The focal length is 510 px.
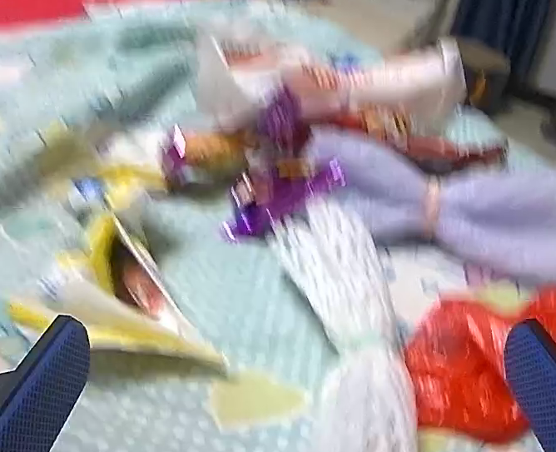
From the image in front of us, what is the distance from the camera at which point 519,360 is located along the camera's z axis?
10.5 centimetres

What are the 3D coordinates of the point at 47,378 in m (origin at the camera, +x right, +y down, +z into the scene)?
(-0.045, 0.031, 0.091)

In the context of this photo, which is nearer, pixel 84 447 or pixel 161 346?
pixel 84 447

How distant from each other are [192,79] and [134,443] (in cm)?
28.1

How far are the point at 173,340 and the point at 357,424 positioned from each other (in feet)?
0.264

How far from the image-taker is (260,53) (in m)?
0.272

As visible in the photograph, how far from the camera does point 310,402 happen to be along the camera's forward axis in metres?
0.181

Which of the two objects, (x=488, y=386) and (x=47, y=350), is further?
(x=488, y=386)

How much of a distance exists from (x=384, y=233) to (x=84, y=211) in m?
0.142

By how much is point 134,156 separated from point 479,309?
205 mm

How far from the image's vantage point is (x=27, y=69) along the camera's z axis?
0.352 meters

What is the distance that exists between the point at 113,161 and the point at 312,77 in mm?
122

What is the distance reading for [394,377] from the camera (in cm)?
15.0

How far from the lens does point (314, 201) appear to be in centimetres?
21.8

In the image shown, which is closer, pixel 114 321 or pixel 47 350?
pixel 47 350

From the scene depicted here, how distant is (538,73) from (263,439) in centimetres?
233.6

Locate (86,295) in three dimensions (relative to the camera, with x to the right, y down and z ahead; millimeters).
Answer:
(-66, 25, 168)

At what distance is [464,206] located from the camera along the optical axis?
0.247 m

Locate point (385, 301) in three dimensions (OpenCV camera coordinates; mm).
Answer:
(40, 29, 189)

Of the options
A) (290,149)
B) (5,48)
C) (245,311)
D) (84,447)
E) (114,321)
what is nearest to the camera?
(84,447)

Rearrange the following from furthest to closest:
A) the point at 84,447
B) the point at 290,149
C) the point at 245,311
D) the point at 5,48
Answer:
the point at 5,48 > the point at 290,149 > the point at 245,311 > the point at 84,447

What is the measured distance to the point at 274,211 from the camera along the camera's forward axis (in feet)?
0.797

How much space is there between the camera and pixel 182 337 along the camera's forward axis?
185 mm
